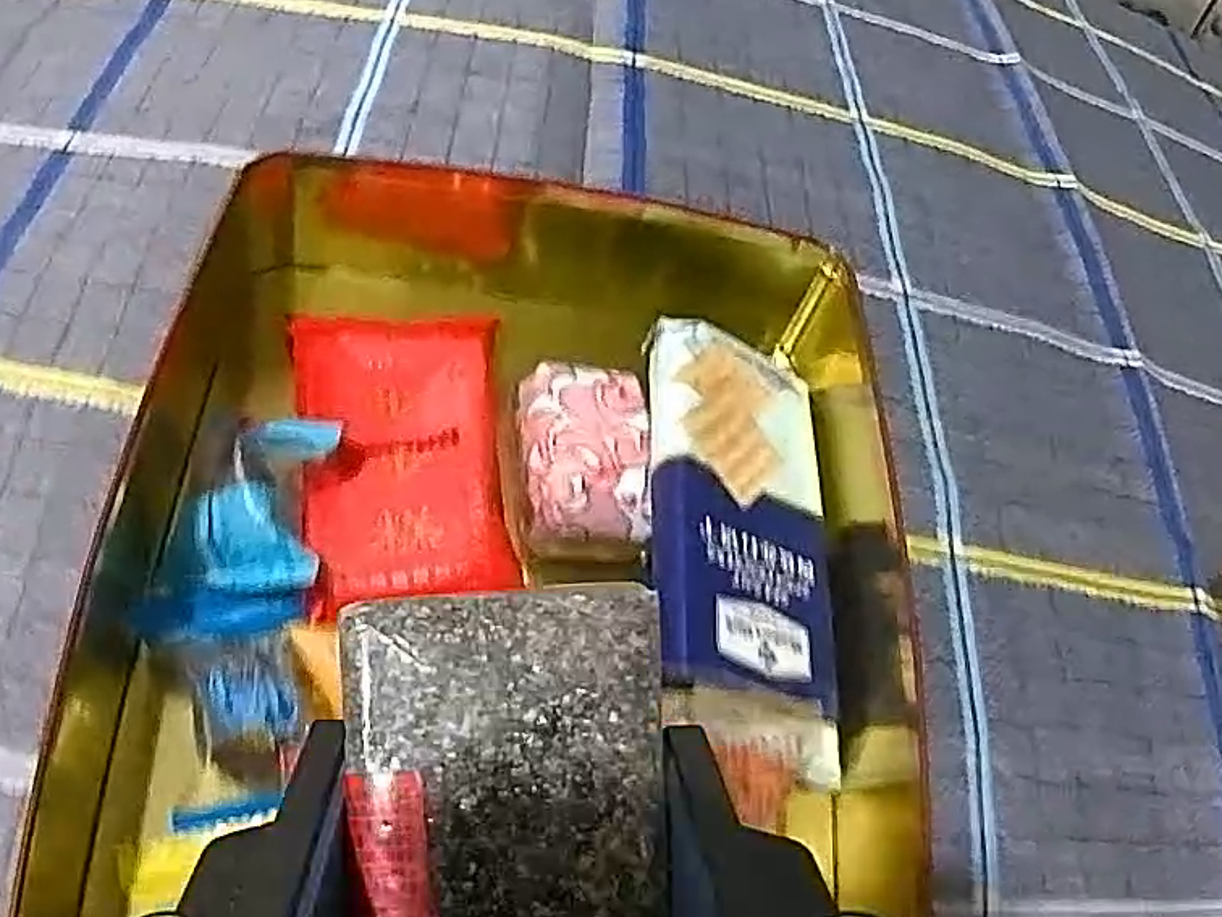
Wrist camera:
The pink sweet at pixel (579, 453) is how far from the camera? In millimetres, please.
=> Close to 250 millimetres.
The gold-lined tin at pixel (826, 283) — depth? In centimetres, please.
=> Roughly 27.4 centimetres from the viewpoint.
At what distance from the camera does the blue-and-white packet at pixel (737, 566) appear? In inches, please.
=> 9.3 inches.
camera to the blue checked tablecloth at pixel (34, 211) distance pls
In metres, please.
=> Approximately 0.304 metres.
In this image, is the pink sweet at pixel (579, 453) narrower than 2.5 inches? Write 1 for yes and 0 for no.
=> 1
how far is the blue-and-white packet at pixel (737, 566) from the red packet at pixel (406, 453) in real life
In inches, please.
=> Estimated: 3.5 inches.
